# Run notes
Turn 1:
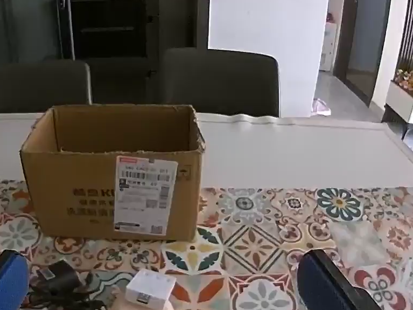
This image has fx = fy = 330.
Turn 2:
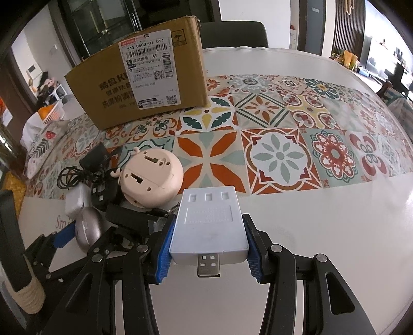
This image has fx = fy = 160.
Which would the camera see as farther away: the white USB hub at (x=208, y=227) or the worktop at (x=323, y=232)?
worktop
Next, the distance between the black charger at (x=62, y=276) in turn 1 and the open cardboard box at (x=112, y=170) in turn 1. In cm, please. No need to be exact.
15
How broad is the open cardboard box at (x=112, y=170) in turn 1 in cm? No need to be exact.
23
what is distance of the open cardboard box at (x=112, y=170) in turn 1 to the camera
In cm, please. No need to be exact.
41
